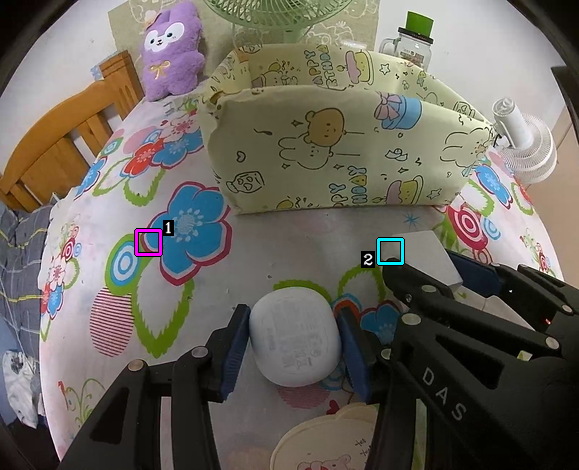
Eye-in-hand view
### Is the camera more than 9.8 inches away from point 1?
Nope.

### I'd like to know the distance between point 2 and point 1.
7.3 inches.

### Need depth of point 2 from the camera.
5.4 inches.

